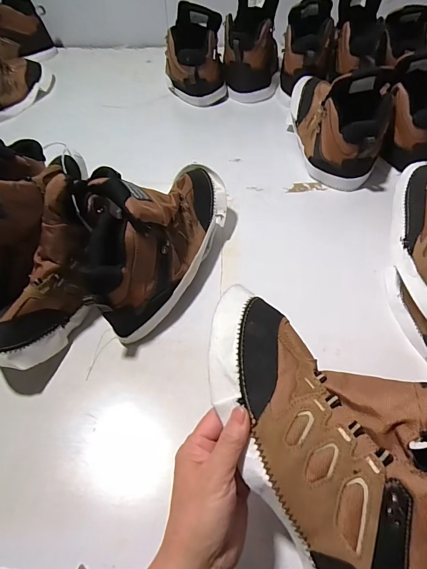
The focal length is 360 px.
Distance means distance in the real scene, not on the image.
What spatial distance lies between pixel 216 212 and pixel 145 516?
1.322 ft

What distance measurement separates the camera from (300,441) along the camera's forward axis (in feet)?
0.892

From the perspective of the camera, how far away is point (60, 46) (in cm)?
107.3

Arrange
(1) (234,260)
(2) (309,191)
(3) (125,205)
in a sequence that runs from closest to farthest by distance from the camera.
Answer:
(3) (125,205)
(1) (234,260)
(2) (309,191)

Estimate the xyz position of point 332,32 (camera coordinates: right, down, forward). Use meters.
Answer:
(0.259, -0.549, 0.784)

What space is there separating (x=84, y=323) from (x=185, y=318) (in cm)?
13.6

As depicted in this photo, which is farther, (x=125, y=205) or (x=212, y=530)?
(x=125, y=205)

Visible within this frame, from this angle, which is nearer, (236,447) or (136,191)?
(236,447)

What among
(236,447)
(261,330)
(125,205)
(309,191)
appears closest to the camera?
(236,447)

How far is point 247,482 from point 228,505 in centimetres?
2.9

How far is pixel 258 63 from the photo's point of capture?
0.806 m

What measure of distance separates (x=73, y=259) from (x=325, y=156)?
0.454 meters

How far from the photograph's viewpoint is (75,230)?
42.4cm

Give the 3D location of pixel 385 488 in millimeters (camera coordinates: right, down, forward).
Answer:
(116, 138, 243)

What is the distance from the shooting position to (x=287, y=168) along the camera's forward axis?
2.251ft

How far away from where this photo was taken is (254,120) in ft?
2.866

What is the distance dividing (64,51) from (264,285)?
103.3cm

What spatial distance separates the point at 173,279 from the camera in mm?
472

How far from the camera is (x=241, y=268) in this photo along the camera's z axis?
1.791 feet

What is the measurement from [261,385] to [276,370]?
1.8cm

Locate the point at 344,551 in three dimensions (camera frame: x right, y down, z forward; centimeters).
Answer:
(9.0, 18.4, 24.8)

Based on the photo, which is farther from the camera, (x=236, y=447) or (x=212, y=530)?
(x=236, y=447)

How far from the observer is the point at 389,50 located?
2.635ft
